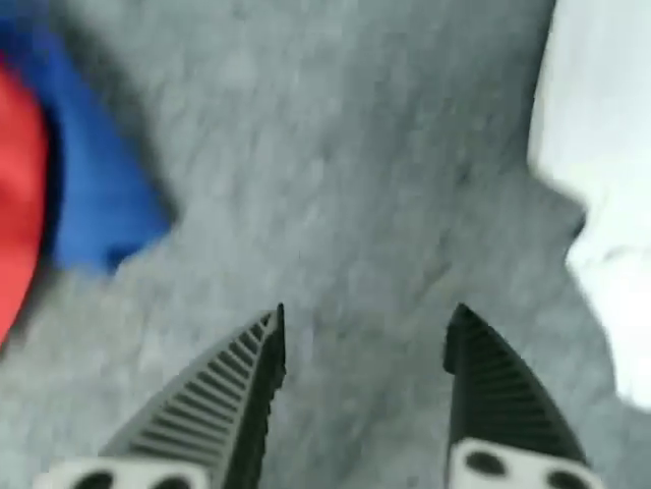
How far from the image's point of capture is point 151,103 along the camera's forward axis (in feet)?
0.564

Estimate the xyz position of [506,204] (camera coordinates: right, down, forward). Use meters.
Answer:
(0.078, -0.017, 0.196)

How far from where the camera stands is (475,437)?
0.267ft

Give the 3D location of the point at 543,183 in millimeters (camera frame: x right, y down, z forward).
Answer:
(92, -26, 194)

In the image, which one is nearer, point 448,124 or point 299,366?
point 448,124

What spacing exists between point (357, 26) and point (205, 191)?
0.085 meters

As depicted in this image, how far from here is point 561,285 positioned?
212mm

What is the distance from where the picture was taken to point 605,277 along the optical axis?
0.689ft

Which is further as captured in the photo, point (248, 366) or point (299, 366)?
point (299, 366)

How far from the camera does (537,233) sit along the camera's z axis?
0.662 ft

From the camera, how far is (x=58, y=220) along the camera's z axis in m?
0.155

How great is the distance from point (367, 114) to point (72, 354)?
0.167m

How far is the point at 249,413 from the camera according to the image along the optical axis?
92 mm

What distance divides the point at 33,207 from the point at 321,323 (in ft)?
0.400

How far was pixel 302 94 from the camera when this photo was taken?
0.175 metres

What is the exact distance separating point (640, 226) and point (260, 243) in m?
0.165

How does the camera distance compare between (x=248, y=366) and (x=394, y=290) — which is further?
(x=394, y=290)
